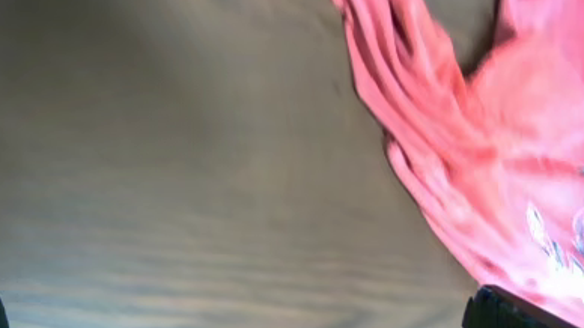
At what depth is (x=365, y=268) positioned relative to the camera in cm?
32.5

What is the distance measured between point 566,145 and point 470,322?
395mm

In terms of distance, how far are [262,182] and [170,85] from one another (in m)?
0.078

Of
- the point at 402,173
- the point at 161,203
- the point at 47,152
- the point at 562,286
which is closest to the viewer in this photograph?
the point at 47,152

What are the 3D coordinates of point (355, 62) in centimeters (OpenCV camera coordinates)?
(4.3, -6.9, 33.7)

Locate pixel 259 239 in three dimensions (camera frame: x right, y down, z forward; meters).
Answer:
(-0.019, 0.043, 0.283)

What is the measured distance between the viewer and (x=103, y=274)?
0.760 ft

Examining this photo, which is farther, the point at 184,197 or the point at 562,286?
the point at 562,286

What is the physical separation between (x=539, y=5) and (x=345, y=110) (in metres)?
0.262

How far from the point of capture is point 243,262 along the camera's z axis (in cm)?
27.6

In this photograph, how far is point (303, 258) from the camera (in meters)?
0.299

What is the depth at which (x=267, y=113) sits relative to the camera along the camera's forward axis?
29.5 centimetres

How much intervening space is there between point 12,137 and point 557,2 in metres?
0.491

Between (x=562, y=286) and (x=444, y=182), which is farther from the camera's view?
(x=562, y=286)

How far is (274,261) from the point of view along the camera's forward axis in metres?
0.287

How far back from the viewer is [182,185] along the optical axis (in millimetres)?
259

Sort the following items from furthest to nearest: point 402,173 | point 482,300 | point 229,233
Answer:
point 402,173 > point 229,233 > point 482,300

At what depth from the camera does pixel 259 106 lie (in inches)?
11.49

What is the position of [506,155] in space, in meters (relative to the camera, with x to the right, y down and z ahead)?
(0.166, -0.007, 0.402)

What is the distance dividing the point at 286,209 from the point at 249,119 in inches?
2.30

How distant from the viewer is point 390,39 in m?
0.345

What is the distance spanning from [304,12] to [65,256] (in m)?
0.207

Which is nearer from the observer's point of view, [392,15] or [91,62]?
[91,62]
